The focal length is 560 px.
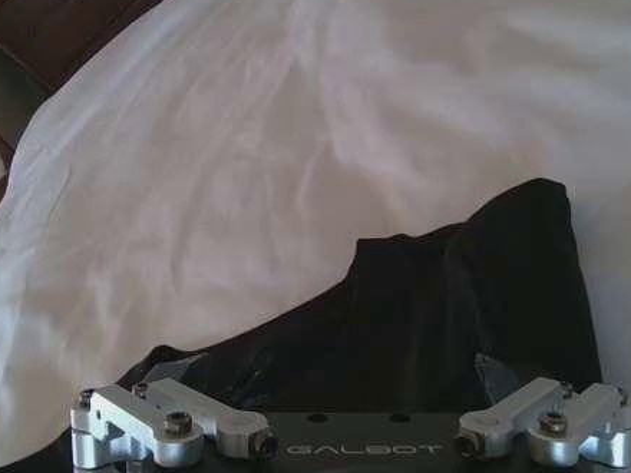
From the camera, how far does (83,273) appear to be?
1.787 feet

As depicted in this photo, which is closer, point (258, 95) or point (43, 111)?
point (258, 95)

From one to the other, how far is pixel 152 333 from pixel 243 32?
0.41 m

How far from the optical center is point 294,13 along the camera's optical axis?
1.904ft

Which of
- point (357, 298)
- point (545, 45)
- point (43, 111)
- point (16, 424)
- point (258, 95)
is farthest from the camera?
point (43, 111)

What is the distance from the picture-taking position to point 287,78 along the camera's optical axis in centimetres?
49.8

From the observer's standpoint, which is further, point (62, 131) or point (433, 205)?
point (62, 131)

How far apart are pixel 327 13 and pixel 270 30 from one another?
0.393 ft

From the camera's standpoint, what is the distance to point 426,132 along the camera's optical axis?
1.112ft

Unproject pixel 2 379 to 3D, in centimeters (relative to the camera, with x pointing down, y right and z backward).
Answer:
(13.0, -28.5, -50.8)

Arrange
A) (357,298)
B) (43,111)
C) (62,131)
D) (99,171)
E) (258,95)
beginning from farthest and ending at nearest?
(43,111), (62,131), (99,171), (258,95), (357,298)

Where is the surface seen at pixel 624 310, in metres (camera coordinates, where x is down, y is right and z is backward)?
(0.028, 0.118, -0.212)

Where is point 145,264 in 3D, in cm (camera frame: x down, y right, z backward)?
(2.4, -14.3, -47.4)

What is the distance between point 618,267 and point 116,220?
1.567 feet

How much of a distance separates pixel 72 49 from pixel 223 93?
7.706 feet

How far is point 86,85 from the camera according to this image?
105.5cm

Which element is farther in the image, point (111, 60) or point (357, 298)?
point (111, 60)

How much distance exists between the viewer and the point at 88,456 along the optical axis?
147 millimetres

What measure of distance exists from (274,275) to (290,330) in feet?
0.18

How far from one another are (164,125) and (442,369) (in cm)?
51.3

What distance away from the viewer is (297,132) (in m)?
0.43

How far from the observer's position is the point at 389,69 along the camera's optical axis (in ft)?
1.29

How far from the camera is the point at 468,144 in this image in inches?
12.31
